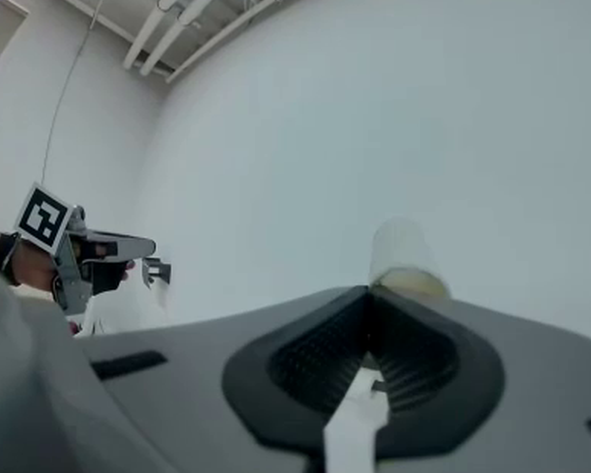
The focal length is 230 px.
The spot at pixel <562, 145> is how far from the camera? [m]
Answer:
0.209 meters.
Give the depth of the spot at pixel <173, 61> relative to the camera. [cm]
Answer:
175.2 centimeters.
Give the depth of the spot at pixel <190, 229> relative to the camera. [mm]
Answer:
1060 millimeters.
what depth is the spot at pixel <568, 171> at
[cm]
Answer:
20.9 centimeters.
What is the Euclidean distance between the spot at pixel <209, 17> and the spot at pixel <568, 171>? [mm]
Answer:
2318 millimeters.
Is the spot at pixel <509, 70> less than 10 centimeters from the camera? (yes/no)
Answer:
No.
